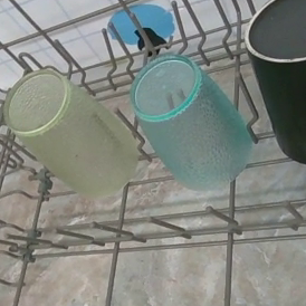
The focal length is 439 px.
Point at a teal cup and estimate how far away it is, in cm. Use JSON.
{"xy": [192, 137], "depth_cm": 31.4}
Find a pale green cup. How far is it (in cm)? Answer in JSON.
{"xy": [76, 131], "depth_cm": 34.0}
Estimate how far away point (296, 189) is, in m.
0.381
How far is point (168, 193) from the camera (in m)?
0.443
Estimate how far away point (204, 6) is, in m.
0.492
